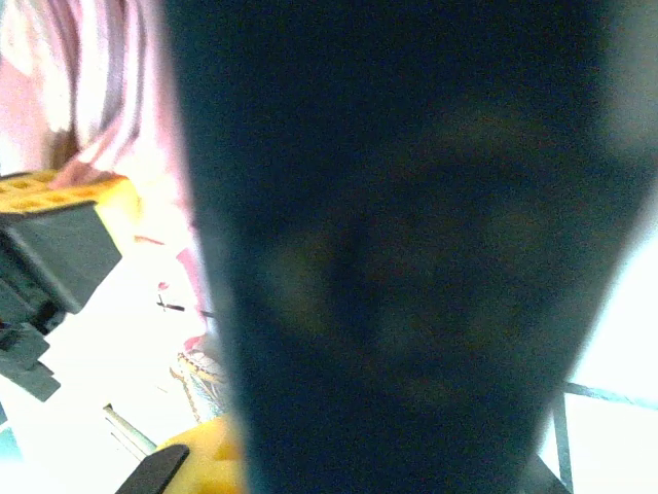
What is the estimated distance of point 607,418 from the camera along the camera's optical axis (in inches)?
4.78

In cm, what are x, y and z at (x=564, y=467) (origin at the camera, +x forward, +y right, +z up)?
(13.5, 8.0, -7.3)

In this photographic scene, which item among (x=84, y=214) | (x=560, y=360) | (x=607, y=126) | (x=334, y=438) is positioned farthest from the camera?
(x=84, y=214)

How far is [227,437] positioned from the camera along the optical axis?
0.065m

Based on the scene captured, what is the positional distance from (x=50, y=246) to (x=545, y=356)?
197 mm

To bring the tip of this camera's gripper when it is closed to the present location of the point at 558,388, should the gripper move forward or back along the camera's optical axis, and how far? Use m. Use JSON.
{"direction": "forward", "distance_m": 0.036}

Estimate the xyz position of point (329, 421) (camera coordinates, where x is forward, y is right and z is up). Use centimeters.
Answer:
(7.2, 0.0, -3.0)

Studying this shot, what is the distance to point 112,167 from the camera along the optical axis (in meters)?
0.216

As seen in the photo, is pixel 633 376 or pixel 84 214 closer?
pixel 633 376

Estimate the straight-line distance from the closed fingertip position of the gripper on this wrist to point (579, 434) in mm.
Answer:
90

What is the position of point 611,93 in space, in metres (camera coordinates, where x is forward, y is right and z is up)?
(0.097, 0.068, 0.038)

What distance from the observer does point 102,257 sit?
7.82 inches

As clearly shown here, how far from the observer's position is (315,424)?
2.80 inches

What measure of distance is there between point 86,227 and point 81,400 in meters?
0.574

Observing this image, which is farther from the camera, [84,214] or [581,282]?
[84,214]

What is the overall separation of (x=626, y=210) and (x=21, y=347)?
0.218 m

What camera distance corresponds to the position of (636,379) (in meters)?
0.113

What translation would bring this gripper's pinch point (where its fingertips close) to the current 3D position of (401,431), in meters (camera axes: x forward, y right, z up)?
(-0.022, 0.011, 0.003)

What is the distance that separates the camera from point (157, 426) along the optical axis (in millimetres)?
459

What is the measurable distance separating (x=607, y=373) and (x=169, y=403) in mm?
384

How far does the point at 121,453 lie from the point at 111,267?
23.47 inches

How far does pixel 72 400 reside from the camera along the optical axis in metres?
0.626

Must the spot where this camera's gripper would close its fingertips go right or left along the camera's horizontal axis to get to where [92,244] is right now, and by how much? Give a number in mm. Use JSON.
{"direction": "left", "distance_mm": 115}

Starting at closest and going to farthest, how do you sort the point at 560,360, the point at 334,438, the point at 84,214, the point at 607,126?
the point at 334,438, the point at 607,126, the point at 560,360, the point at 84,214

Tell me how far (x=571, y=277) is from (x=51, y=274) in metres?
0.202

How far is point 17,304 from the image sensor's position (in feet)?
0.543

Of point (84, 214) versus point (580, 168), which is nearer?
point (580, 168)
